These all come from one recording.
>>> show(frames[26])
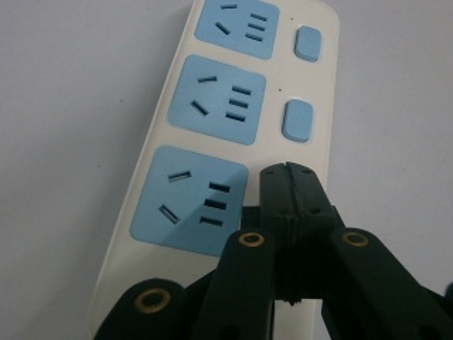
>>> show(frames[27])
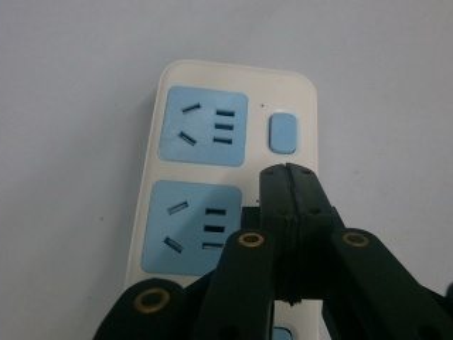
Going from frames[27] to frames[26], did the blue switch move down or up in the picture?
Up.

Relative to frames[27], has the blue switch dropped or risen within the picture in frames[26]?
Risen.

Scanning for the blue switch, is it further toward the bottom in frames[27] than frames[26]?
Yes.

